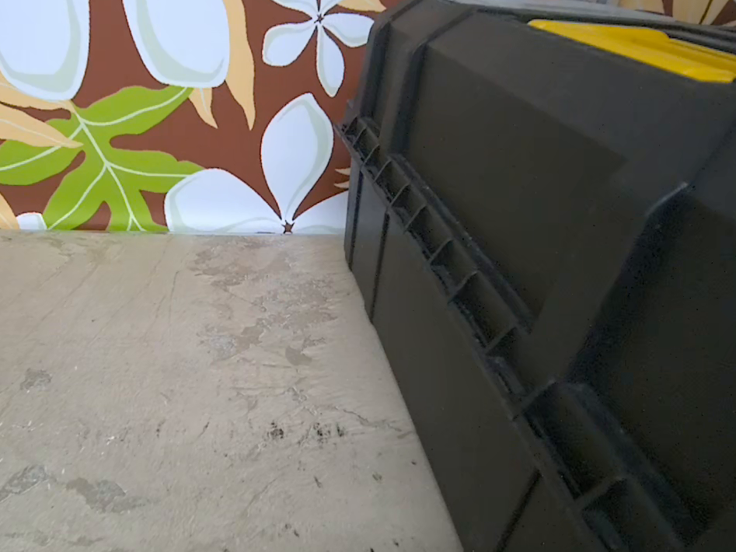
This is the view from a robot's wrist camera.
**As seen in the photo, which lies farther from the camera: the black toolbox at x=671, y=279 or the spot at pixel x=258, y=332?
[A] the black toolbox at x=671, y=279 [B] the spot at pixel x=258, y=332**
B

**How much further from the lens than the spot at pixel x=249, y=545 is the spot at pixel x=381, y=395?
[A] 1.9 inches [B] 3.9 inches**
B

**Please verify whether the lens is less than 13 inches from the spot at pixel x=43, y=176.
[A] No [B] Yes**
A

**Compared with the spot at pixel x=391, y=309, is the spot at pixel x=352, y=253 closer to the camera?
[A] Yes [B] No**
B

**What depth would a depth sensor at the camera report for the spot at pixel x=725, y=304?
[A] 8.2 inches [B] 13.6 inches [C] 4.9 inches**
C

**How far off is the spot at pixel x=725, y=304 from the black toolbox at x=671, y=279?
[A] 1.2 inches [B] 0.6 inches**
B

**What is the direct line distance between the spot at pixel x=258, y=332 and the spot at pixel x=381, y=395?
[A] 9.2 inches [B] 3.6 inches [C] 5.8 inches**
B

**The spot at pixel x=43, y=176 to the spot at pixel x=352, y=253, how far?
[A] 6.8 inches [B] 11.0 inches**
B

